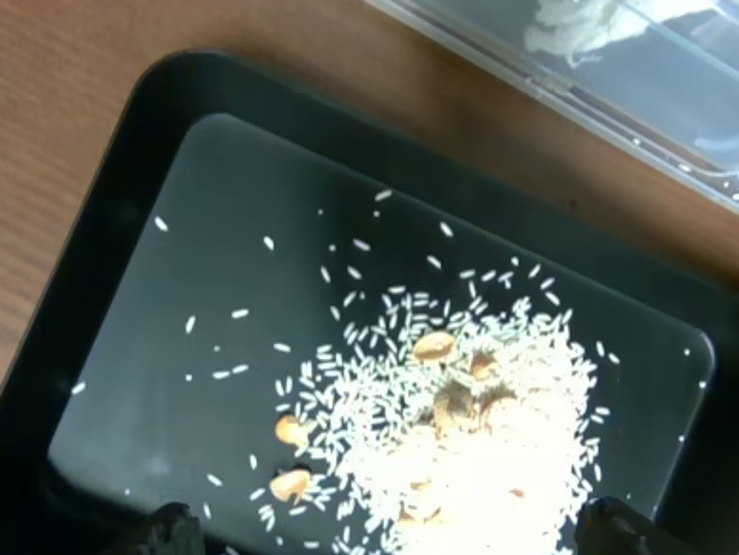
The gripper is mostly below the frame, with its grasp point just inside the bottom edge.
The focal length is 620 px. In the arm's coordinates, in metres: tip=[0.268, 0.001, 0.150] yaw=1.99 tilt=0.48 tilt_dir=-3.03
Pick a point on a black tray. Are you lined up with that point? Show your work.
Black tray: pixel (247, 162)
Where the gripper would land: (321, 398)
Error right in the picture ≈ -0.030 m
Error up in the picture ≈ 0.092 m
Picture right, in the arm's axes = (cos(yaw), sin(yaw)) = (cos(1.99), sin(1.99)) = (-0.407, 0.913)
Picture up, in the arm's axes = (-sin(yaw), cos(yaw)) = (-0.913, -0.407)
Move = error right × picture right + error up × picture up = -0.030 × (-0.407, 0.913) + 0.092 × (-0.913, -0.407) = (-0.072, -0.065) m
New position = tip + move = (0.268, 0.001) + (-0.072, -0.065) = (0.196, -0.064) m
Distance to move = √((-0.072)² + (-0.065)²) = 0.097 m
Lined up (within 0.02 m)? 0.097 ≥ 0.02, so no
